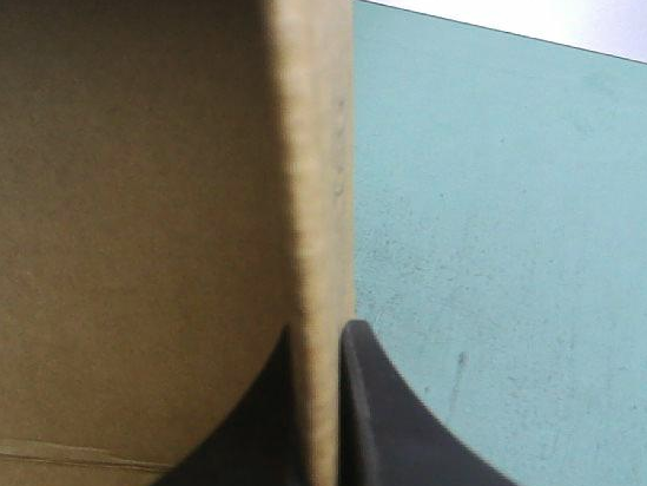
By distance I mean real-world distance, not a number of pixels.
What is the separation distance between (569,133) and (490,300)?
0.20 m

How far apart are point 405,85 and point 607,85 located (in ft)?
0.68

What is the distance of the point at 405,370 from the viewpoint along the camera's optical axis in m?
0.46

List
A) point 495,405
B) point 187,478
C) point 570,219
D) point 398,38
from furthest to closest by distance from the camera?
point 398,38, point 570,219, point 495,405, point 187,478

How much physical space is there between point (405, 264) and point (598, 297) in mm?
161

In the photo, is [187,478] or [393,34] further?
[393,34]

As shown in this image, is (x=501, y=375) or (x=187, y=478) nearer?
(x=187, y=478)

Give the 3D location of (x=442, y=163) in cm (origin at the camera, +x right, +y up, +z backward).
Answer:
(11.1, 7.4, -54.1)

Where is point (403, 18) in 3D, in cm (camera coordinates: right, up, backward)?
(8.6, 24.1, -61.6)

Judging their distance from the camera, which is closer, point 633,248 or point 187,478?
point 187,478

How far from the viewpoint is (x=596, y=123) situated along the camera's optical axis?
57.1 cm

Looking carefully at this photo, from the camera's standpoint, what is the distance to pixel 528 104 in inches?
22.67

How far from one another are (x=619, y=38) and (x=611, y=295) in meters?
0.30

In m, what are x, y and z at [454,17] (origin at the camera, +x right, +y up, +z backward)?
(0.141, 0.243, -0.618)

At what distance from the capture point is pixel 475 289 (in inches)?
19.34

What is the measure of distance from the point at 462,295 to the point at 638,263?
15.9 cm

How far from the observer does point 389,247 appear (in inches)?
19.82

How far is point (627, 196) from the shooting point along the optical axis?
53.7 centimetres

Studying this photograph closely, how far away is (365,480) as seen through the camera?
70 mm

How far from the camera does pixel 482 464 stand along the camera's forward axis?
2.89 inches

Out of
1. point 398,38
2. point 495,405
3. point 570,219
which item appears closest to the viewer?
point 495,405

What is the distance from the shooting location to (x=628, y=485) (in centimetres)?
43.8

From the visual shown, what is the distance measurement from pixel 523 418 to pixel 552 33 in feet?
1.32
